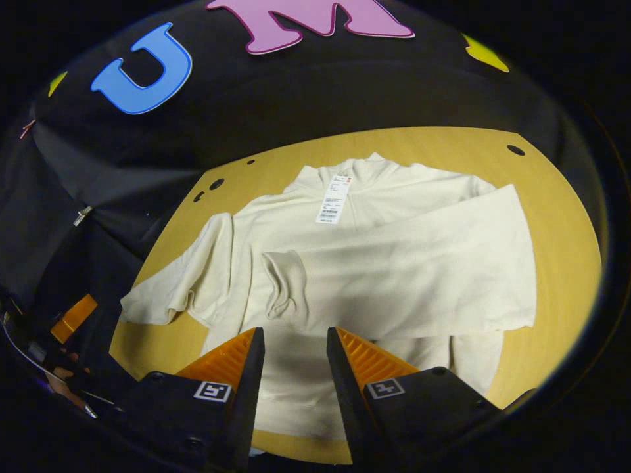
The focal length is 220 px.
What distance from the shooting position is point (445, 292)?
185mm

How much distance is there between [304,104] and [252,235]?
38.9 centimetres

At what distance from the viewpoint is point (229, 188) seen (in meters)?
0.52

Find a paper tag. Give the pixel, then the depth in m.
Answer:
[332,200], 0.352 m

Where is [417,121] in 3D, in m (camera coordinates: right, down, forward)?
(0.287, -0.351, 0.447)

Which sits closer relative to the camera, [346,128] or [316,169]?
[316,169]

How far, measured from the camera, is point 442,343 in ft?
0.50

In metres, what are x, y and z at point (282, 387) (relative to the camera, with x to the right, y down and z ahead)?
(-0.028, 0.180, 0.165)

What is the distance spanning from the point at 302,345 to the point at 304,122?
55.9 centimetres

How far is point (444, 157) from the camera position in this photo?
356 millimetres

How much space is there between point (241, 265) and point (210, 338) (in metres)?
0.14

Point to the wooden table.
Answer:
(559, 217)

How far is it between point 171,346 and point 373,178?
19.32 inches

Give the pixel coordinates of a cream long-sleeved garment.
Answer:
[395,263]

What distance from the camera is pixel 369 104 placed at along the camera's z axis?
41.6cm

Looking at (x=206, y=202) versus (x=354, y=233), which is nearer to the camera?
(x=354, y=233)

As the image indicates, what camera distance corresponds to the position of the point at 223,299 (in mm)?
278

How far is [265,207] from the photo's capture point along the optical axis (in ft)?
1.27

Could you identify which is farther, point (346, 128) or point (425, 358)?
point (346, 128)

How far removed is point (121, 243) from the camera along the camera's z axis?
616 mm
